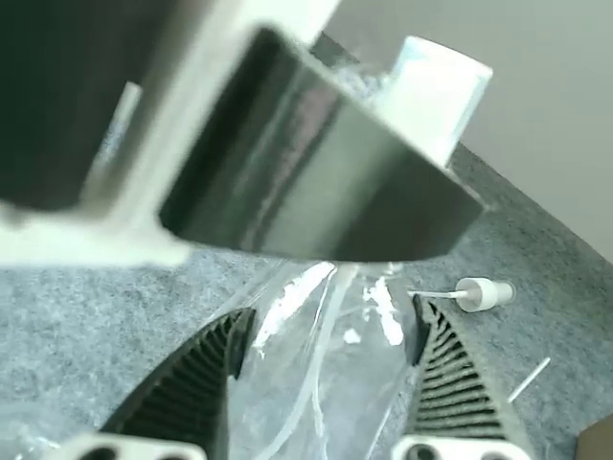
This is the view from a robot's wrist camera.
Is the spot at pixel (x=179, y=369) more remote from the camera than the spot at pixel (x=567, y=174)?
no
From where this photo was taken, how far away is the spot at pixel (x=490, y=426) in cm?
about 7.9 centimeters
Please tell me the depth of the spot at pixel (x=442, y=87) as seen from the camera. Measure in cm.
about 9.1 centimeters
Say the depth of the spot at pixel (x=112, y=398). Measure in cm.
about 18.1 centimeters
